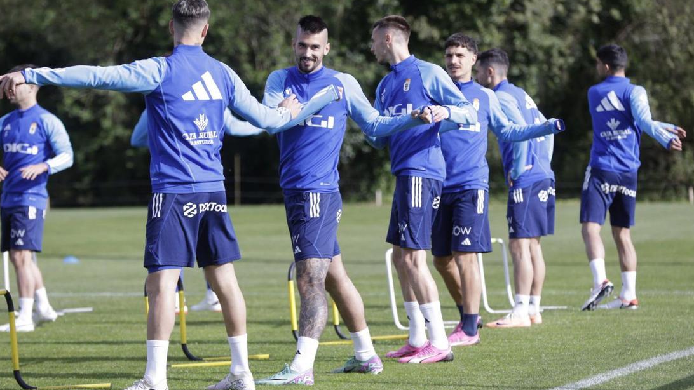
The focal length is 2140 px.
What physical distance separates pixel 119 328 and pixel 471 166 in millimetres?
5321

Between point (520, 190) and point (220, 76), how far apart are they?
7956 millimetres

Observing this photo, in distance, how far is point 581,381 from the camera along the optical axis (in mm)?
13463

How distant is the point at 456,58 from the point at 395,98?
2.06 metres

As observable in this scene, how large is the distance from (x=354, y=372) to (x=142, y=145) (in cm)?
810

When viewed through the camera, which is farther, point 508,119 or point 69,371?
point 508,119

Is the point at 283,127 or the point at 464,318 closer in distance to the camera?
the point at 283,127

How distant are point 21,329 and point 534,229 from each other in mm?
5334

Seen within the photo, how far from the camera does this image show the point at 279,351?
58.4 ft

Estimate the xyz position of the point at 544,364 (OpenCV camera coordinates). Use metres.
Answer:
(1.39, 1.19, 15.06)

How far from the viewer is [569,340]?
17.5 metres

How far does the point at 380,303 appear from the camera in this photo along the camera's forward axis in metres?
25.1

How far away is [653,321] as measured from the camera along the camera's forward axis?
1969cm

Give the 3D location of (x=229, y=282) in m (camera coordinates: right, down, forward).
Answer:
(-0.74, 0.55, 13.43)

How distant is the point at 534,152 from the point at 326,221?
6.88 metres

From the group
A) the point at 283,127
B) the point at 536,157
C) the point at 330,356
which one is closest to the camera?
the point at 283,127

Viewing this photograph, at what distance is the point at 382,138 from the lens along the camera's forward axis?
1684 cm

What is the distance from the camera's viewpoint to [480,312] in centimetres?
2304

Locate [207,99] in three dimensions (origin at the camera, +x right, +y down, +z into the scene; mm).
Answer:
(-860, -590, 13174)

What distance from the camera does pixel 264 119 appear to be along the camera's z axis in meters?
13.5

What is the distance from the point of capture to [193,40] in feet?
43.4

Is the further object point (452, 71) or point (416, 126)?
point (452, 71)

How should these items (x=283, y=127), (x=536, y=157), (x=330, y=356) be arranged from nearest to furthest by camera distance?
(x=283, y=127) → (x=330, y=356) → (x=536, y=157)
